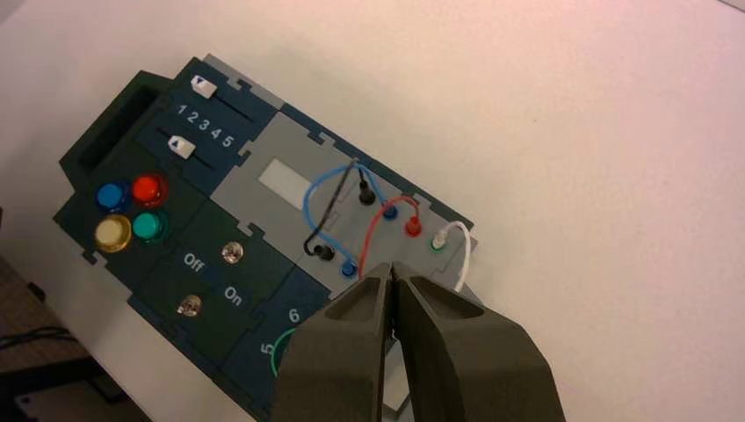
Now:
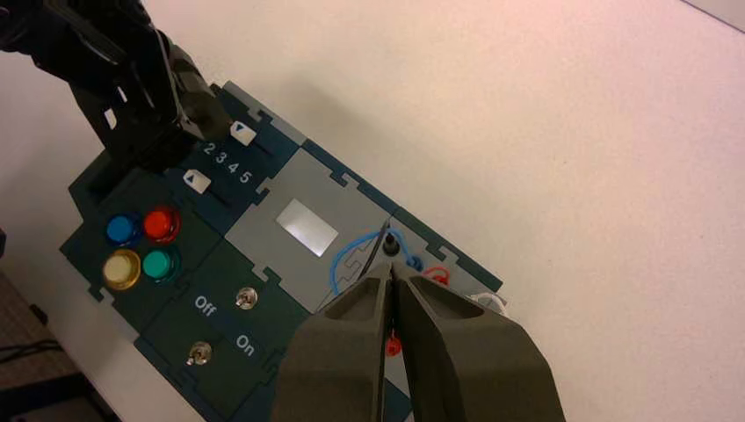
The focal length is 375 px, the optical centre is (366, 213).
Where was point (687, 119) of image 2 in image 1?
[649, 74]
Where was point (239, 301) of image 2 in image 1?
[225, 256]
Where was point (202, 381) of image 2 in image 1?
[193, 332]
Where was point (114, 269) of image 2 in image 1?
[106, 233]
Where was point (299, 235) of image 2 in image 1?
[280, 191]
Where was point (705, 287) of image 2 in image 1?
[671, 229]
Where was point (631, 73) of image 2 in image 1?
[595, 34]
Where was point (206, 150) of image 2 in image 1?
[190, 119]
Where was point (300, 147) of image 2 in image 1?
[278, 111]
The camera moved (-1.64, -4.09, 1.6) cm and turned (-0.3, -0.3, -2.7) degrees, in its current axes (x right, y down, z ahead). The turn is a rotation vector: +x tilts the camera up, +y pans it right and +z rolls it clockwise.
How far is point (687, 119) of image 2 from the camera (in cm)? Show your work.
Same point in image 1: (649, 74)
Lens distortion: small
Without the rotation = (649, 74) rotated by (0.3, 0.3, 2.7) degrees = (659, 85)
Shift in y = 85 - 119 = -34 px
Pixels from centre = 85 - 213 = -128 px
Depth = (focal length × move down - pixels from centre × move ahead) / shift = (375 × (-4.09) - (-128) × 1.6) / (-34) = (-1533.75 - (-204.8)) / (-34) = -1328.95 / (-34) = 39.1 cm
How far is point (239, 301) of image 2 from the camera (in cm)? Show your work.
Same point in image 1: (225, 256)
Lens distortion: small
Without the rotation = (225, 256) rotated by (0.3, 0.3, 2.7) degrees = (225, 247)
Shift in y = 247 - 301 = -54 px
Pixels from centre = 247 - 213 = 34 px
Depth = (focal length × move down - pixels from centre × move ahead) / shift = (375 × (-4.09) - 34 × 1.6) / (-54) = (-1533.75 - 54.4) / (-54) = -1588.15 / (-54) = 29.4 cm
